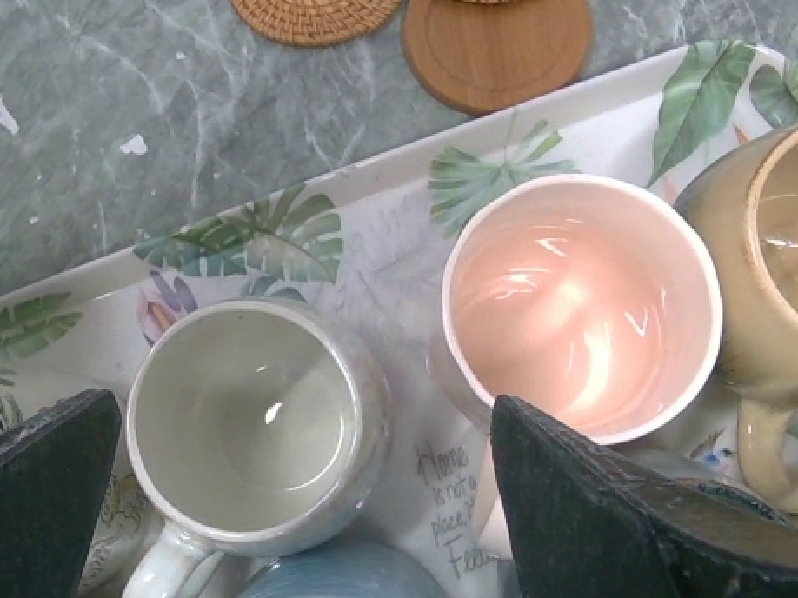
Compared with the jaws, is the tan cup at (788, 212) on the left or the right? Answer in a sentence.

In the photo, the tan cup at (788, 212) is found to the right of the gripper.

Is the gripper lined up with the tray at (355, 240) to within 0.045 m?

no

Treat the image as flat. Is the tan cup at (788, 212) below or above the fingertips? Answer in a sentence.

The tan cup at (788, 212) appears above the fingertips in the image.

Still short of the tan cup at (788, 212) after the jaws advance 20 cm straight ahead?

no

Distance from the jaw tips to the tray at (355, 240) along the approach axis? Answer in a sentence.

The gripper's remaining advance to be level with the tray at (355, 240) is 0.155 m.

